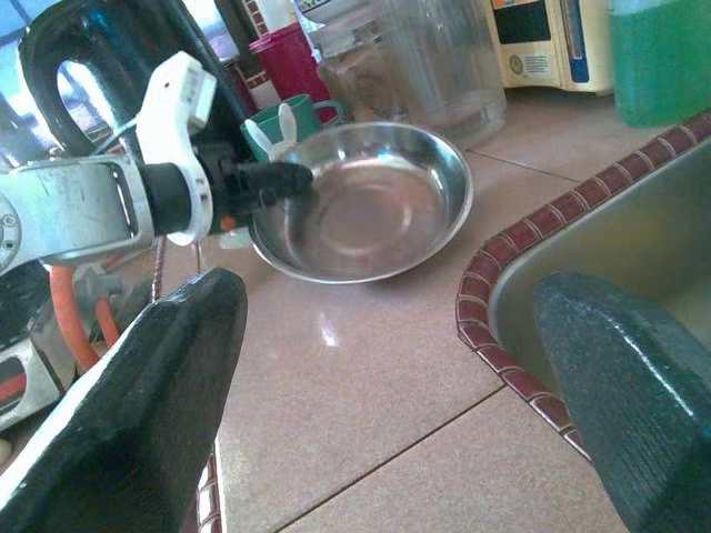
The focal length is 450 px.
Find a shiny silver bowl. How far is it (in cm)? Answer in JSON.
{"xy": [391, 197], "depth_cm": 35.1}
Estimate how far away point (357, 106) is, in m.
0.47
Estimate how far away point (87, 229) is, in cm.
25.3
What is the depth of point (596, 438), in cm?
7.8
